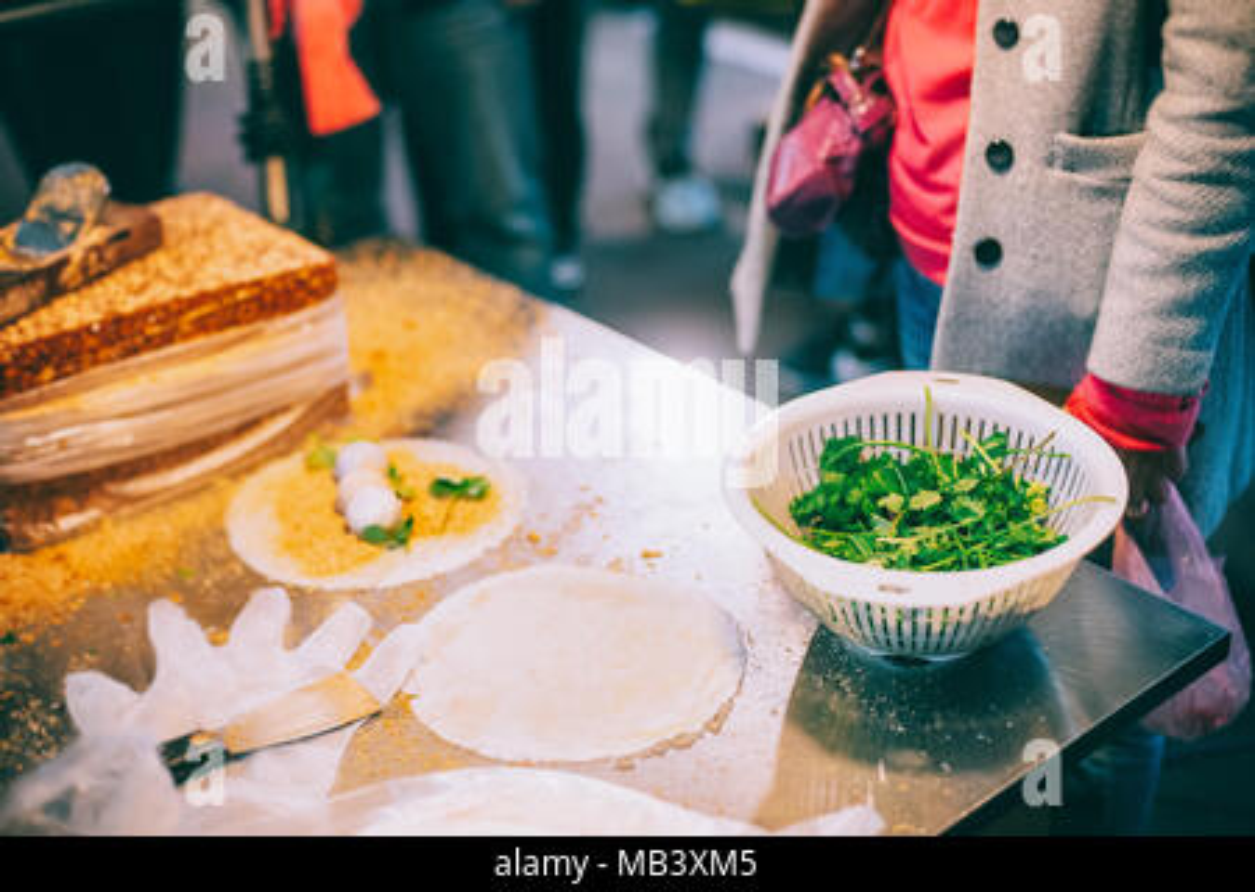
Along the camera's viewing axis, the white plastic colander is 39.3 in out.
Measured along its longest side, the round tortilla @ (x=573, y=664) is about 8.2 in.
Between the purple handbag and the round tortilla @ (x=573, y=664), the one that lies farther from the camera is the purple handbag.
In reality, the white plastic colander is 9.5 in wide.
